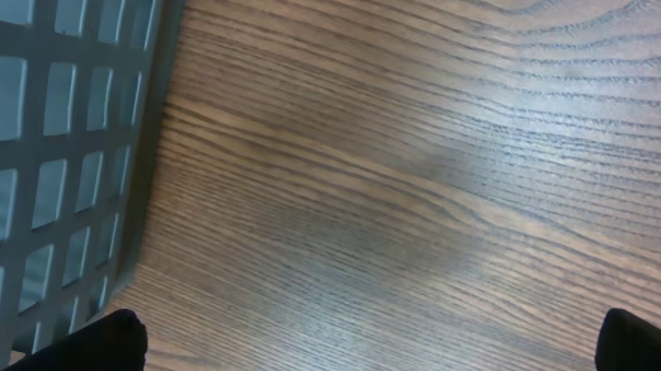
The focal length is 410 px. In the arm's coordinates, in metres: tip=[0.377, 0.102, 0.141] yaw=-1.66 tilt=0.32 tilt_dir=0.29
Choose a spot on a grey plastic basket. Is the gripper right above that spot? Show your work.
Grey plastic basket: pixel (39, 56)
Where the gripper would land: (392, 208)
Error right in the image ≈ -0.109 m
Error up in the image ≈ 0.069 m
Image right, in the arm's axes = (cos(yaw), sin(yaw)) = (cos(-1.66), sin(-1.66)) = (-0.089, -0.996)
Image up, in the arm's axes = (-sin(yaw), cos(yaw)) = (0.996, -0.089)
Move = error right × image right + error up × image up = -0.109 × (-0.089, -0.996) + 0.069 × (0.996, -0.089) = (0.078, 0.102) m
Target = tip + move = (0.377, 0.102) + (0.078, 0.102) = (0.455, 0.204) m
Distance to move = √(0.078² + 0.102²) = 0.128 m
Lined up (within 0.02 m)? 0.128 ≥ 0.02, so no
